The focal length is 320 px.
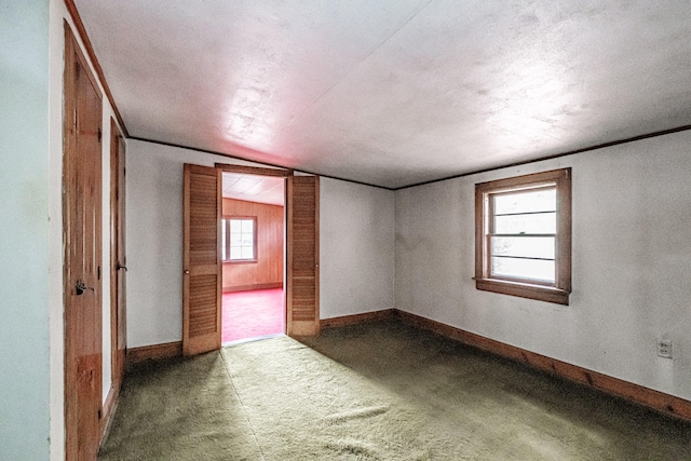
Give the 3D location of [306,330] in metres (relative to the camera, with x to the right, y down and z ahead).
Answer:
(-0.52, 1.33, 4.18)

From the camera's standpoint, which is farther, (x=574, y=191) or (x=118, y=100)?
(x=574, y=191)

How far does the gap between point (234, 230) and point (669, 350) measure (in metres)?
7.29

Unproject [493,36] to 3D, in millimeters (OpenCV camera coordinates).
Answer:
(634, -830, 1348)

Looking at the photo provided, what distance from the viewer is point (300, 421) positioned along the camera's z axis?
2262 mm

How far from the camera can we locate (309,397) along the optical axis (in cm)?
259

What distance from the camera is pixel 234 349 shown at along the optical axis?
12.0 feet

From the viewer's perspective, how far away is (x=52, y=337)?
44.4 inches

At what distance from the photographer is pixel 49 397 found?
3.61 ft

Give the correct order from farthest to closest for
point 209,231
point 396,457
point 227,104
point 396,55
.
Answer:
point 209,231
point 227,104
point 396,457
point 396,55

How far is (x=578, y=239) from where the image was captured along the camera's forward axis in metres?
2.86

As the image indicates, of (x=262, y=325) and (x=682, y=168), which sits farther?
(x=262, y=325)

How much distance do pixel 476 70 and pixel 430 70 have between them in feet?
0.76

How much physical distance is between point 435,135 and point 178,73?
190 cm

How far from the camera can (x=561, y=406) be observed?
2.45 meters

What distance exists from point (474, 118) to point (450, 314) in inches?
106

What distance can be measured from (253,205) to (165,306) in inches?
176

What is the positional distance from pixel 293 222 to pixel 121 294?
1969mm

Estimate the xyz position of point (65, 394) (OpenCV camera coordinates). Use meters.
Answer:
(-1.11, 0.65, 1.25)

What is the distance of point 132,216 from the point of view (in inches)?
131

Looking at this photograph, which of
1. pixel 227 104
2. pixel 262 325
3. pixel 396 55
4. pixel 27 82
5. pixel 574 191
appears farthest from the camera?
pixel 262 325

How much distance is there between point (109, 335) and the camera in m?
2.30

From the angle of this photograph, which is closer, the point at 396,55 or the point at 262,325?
the point at 396,55
